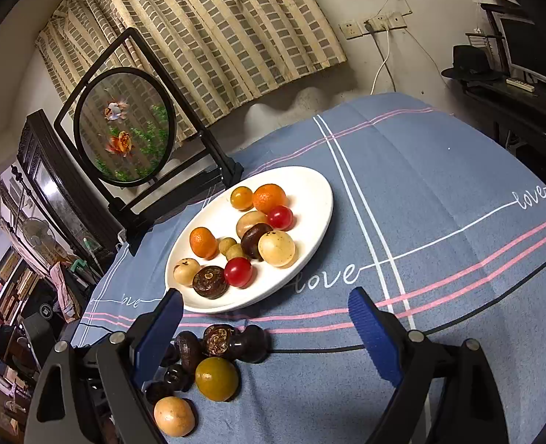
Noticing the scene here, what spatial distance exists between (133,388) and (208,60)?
42.20 inches

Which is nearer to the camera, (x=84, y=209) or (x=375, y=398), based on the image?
(x=375, y=398)

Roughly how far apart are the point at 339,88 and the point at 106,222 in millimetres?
1751

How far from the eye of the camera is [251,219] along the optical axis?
28.2 centimetres

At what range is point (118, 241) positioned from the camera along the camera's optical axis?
4.645 ft

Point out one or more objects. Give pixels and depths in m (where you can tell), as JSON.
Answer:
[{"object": "white oval plate", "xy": [318, 206]}, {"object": "round goldfish panel", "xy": [124, 125], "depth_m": 0.397}]

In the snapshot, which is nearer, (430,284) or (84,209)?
(430,284)

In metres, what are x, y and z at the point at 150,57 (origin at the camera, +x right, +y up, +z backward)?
(-0.240, 0.331, -0.310)

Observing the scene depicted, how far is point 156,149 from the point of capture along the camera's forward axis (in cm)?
44.4

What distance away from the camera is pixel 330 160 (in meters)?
0.34

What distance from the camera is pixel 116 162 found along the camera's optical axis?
44.7cm

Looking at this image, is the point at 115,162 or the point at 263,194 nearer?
the point at 263,194

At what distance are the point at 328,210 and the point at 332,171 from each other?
0.11 meters

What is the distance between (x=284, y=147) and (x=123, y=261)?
0.52 metres

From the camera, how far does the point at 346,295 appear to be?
0.18 meters

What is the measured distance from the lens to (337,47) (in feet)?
2.15

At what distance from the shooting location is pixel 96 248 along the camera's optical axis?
4.496 feet

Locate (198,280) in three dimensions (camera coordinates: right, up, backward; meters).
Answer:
(-0.087, -0.068, -0.250)
